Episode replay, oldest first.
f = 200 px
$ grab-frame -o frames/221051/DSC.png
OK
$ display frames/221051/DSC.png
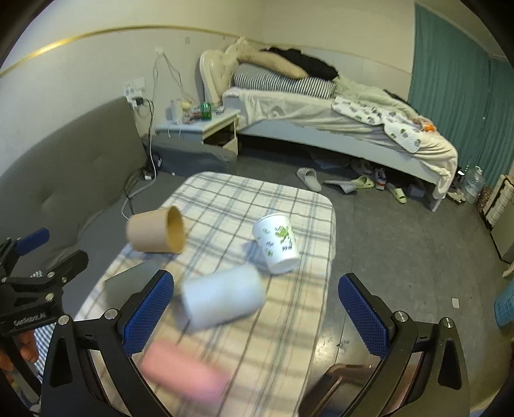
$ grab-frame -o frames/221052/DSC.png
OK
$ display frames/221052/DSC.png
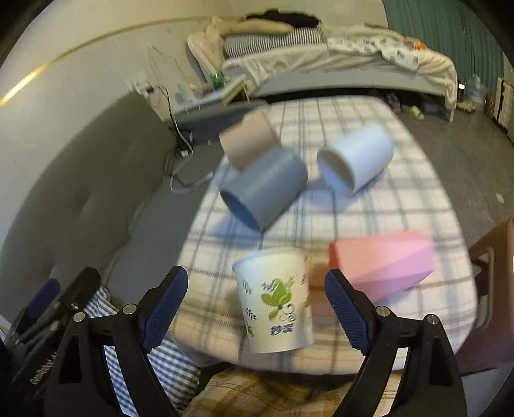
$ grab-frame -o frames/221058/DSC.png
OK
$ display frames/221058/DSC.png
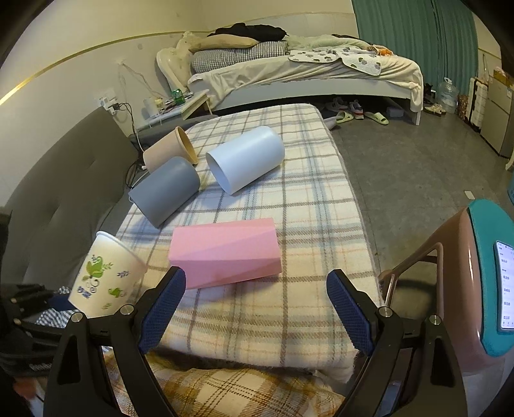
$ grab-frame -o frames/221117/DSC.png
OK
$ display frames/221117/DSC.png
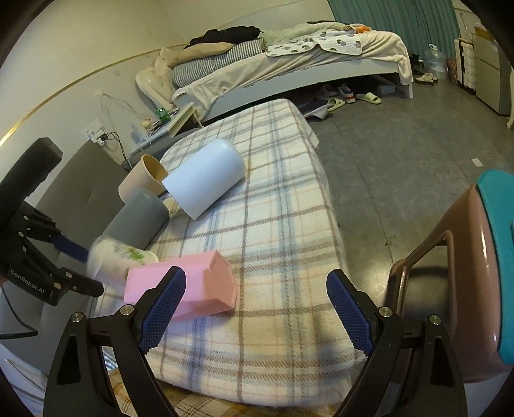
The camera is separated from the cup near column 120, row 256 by eighteen centimetres.
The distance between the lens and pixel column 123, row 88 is one hundred two centimetres.
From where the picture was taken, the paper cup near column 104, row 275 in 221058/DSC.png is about thirteen centimetres away.
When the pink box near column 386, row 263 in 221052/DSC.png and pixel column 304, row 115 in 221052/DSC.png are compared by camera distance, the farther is pixel column 304, row 115 in 221052/DSC.png.
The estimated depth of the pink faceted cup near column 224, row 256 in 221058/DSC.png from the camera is sixteen centimetres.
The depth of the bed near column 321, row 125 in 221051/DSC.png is one hundred twenty-four centimetres.
